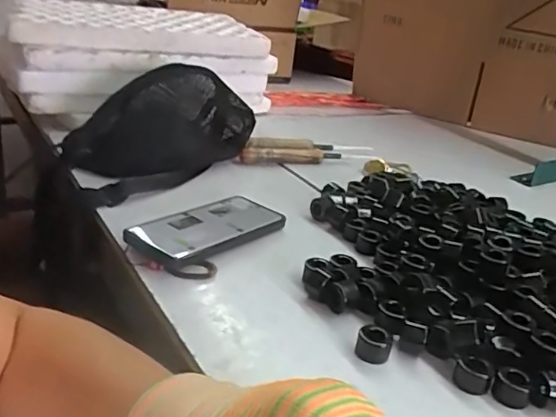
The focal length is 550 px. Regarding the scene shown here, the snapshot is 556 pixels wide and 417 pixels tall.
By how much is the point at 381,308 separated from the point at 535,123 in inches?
30.36

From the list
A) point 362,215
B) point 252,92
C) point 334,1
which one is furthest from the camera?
point 334,1

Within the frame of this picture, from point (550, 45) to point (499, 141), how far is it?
0.618 feet

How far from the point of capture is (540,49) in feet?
3.186

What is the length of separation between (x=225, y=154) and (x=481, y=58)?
23.37 inches

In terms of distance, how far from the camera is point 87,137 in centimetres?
70.0

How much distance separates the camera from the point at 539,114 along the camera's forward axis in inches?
41.57

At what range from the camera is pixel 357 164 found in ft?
2.691

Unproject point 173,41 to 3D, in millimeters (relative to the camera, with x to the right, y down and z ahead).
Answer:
(-162, -258, 849)

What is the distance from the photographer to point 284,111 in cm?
111.9

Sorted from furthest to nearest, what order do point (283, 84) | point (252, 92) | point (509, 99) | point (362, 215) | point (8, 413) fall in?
point (283, 84) → point (509, 99) → point (252, 92) → point (362, 215) → point (8, 413)

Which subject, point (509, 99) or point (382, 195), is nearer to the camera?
point (382, 195)

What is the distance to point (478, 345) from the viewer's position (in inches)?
16.44

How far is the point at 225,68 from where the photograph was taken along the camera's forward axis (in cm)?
86.9

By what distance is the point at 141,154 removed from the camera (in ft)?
2.287

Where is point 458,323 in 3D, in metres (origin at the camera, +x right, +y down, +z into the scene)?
(0.142, 0.091, 0.432)

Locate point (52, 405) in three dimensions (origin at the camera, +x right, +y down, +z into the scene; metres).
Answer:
(-0.121, 0.106, 0.296)

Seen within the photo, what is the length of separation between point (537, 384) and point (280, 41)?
107.6 centimetres

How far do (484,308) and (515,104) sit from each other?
2.462 feet

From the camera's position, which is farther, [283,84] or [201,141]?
[283,84]

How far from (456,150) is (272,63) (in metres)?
0.368

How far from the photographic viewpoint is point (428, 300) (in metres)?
0.465

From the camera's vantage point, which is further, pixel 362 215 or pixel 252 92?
pixel 252 92
